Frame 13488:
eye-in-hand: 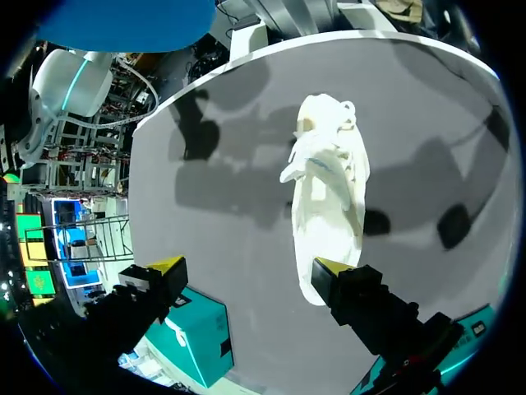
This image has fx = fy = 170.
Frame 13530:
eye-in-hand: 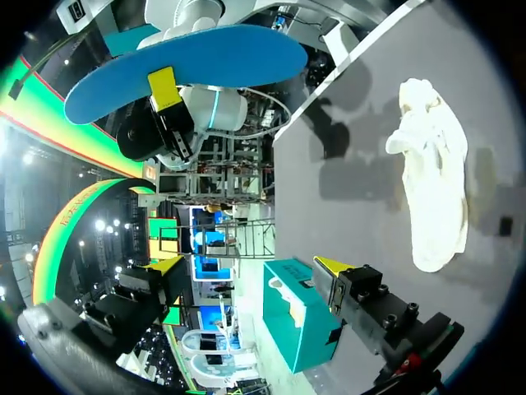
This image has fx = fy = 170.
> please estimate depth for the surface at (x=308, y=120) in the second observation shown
about 60.2 cm
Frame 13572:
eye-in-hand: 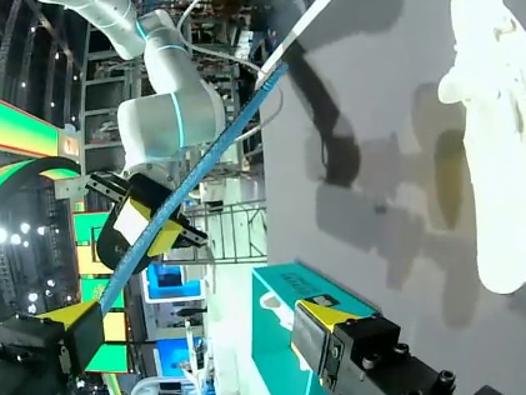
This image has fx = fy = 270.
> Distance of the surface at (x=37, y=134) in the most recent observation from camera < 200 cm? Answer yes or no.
no
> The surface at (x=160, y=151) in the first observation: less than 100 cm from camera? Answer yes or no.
yes
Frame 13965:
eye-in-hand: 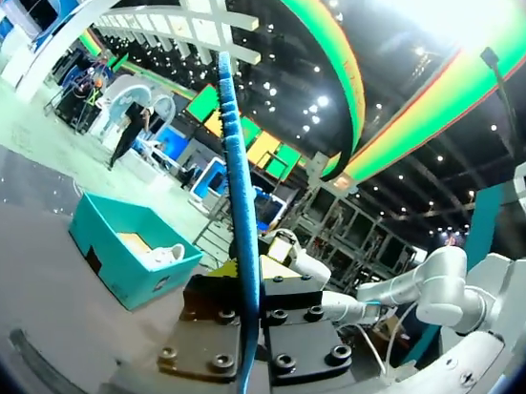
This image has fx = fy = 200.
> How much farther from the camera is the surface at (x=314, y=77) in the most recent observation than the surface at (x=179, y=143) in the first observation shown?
400.5 cm
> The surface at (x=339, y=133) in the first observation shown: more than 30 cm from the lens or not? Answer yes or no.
no
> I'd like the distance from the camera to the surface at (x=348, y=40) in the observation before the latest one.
about 43.0 cm
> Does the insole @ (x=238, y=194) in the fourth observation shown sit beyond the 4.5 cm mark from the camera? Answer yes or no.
yes
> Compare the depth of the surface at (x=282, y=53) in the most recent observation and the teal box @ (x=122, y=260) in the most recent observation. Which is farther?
the surface at (x=282, y=53) in the most recent observation
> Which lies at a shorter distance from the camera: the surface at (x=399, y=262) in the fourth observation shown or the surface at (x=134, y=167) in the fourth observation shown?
the surface at (x=399, y=262) in the fourth observation shown
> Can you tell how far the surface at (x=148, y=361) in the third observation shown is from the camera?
about 596.1 cm
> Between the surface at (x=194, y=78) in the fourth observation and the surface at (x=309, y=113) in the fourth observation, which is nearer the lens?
the surface at (x=309, y=113) in the fourth observation
